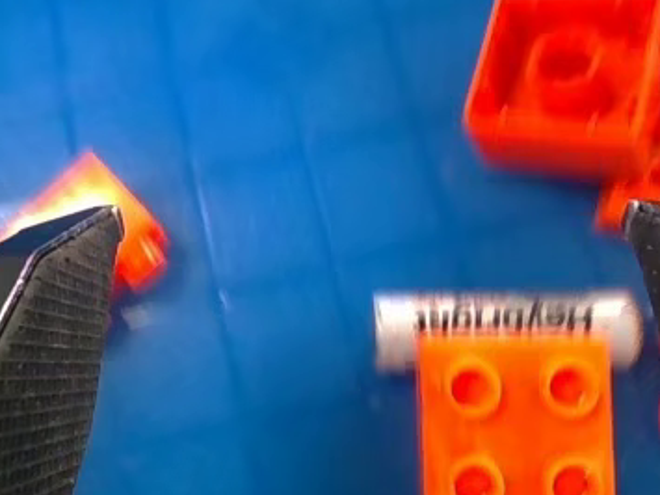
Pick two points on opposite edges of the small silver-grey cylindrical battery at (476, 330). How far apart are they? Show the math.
Actual size ≈ 4.8 cm
Opposite edges: (376, 332), (642, 329)
Size in pixels = √((642 − 376)² + (332 − 329)²) = 266 px
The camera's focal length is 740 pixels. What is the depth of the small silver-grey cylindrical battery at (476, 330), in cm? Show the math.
Depth = focal length × actual size / size in pixels = 740 × 4.8 / 266 = 13.4 cm
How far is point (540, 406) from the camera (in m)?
0.114
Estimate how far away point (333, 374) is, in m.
0.144
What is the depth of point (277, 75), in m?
0.167
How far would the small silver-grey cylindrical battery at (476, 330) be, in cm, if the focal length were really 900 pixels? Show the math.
Depth = focal length × actual size / size in pixels = 900 × 4.8 / 266 = 16.2 cm
